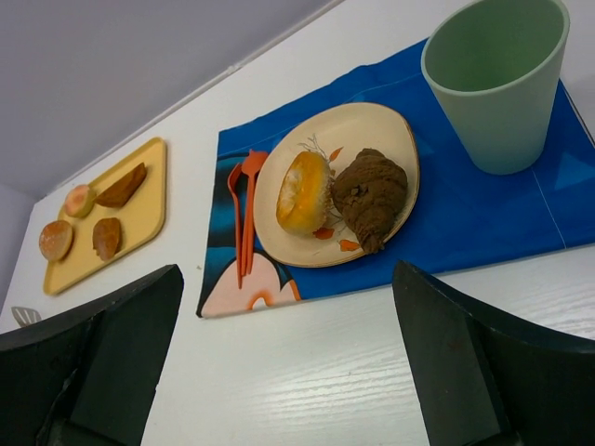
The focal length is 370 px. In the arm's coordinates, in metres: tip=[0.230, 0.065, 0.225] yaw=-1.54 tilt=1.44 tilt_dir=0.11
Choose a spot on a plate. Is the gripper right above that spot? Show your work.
Plate: pixel (346, 129)
Going straight down, the gripper lands at: (424, 356)
Offset right in the picture ≈ -0.037 m
Offset up in the picture ≈ 0.253 m
Picture right, in the arm's axes = (cos(yaw), sin(yaw)) = (cos(-1.54), sin(-1.54)) = (0.031, -1.000)
Picture up, in the arm's axes = (-sin(yaw), cos(yaw)) = (1.000, 0.031)
Move = offset right · picture right + offset up · picture up = -0.037 · (0.031, -1.000) + 0.253 · (1.000, 0.031) = (0.252, 0.045) m
Goal = tip + move = (0.230, 0.065) + (0.252, 0.045) = (0.482, 0.110) m
Length of the move = √(0.252² + 0.045²) = 0.256 m
Lined up (within 0.02 m)? 0.256 ≥ 0.02, so no
